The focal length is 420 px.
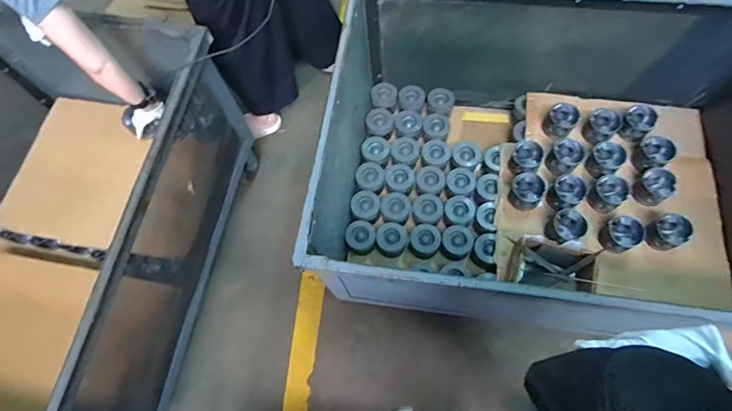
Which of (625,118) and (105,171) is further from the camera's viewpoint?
(105,171)

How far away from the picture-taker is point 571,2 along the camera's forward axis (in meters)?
1.050

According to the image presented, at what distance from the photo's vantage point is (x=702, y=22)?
1.138 m

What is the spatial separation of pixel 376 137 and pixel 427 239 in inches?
14.34

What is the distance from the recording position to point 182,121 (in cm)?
101.1

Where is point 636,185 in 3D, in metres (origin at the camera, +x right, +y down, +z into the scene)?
(0.758, -0.056, 1.183)

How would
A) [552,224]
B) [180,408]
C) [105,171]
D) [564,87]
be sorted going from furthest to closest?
[564,87], [105,171], [180,408], [552,224]

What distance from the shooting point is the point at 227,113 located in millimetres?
1272

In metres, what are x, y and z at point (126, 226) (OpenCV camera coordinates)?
(-0.502, 0.044, 0.886)

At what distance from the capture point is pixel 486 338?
53.30 inches

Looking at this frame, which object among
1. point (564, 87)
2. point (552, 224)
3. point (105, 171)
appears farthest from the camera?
point (564, 87)

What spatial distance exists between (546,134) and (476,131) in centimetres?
22.7

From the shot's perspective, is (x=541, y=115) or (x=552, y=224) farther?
(x=541, y=115)

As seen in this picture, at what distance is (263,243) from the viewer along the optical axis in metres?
1.536

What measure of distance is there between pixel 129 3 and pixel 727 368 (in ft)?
7.185

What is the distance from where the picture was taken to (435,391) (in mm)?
1355

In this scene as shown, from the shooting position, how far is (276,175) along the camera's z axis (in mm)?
1623

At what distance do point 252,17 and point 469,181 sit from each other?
30.26 inches

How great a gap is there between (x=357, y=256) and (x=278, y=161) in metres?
0.593

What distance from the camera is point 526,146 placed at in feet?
4.011

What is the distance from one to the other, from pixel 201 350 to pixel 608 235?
1.233 m

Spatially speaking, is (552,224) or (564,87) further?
(564,87)

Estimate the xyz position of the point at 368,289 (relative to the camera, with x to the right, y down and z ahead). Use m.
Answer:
(0.008, 0.231, 1.158)
